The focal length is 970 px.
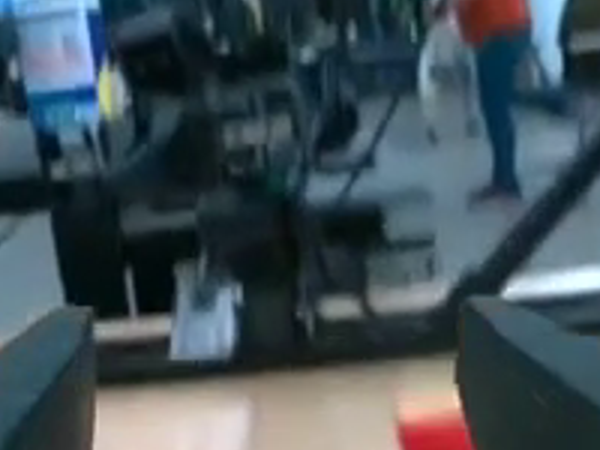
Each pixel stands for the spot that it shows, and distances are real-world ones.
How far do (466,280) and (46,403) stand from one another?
0.73 meters

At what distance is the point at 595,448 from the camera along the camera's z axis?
8.1 cm

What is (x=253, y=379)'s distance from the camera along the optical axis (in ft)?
2.48

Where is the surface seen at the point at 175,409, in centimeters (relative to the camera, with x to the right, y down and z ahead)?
(-9.3, 13.5, 71.6)

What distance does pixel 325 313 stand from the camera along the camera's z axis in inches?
32.48

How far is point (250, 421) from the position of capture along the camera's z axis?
68.3 centimetres

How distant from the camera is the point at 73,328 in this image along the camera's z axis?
9.7cm

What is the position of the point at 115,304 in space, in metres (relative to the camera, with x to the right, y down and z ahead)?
(-0.215, 0.091, 1.113)

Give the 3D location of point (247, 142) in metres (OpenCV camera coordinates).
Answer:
(-0.038, -0.057, 0.670)

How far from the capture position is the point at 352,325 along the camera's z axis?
0.80 metres

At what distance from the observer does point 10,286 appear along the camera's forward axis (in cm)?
394.2

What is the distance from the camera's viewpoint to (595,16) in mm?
4301

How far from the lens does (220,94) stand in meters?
0.65
